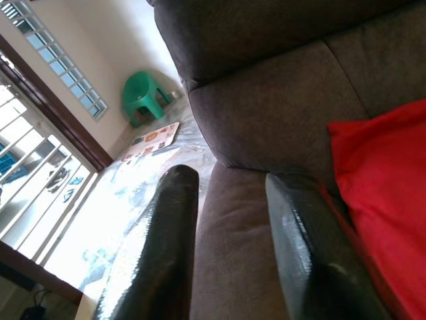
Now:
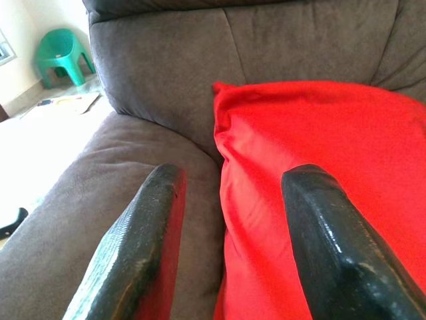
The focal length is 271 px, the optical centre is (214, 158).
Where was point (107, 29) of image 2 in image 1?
[206, 93]
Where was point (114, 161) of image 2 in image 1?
[245, 227]
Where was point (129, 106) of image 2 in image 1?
[240, 161]
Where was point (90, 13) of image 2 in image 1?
[187, 82]
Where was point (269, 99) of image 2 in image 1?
[404, 129]
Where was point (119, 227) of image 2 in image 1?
on the gripper
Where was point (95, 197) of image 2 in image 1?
[244, 278]
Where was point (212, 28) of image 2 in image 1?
[316, 65]
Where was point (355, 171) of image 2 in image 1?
out of view
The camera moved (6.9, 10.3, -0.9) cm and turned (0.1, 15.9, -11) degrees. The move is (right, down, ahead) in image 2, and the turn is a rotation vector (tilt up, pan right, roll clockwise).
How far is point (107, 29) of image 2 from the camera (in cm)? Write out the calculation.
In image 1: (206, 93)
Lens distortion: small
Without the rotation = (206, 93) rotated by (-0.1, -15.9, 11) degrees = (142, 83)
Disparity in y = 83 − 29 = 54 px
Pixels from centre = 83 − 158 = -75 px
Depth = (focal length × move down − pixels from centre × move ahead) / disparity = (271 × 10.3 − (-75) × (-0.9)) / 54 = (2791.3 − 67.5) / 54 = 2723.8 / 54 = 50.4 cm
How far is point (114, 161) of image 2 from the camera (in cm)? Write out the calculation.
In image 1: (245, 227)
Lens distortion: small
Without the rotation = (245, 227) rotated by (-0.1, -15.9, 11) degrees = (156, 226)
Disparity in y = 226 − 161 = 65 px
Pixels from centre = 226 − 158 = 68 px
Depth = (focal length × move down − pixels from centre × move ahead) / disparity = (271 × 10.3 − 68 × (-0.9)) / 65 = (2791.3 − (-61.2)) / 65 = 2852.5 / 65 = 43.9 cm
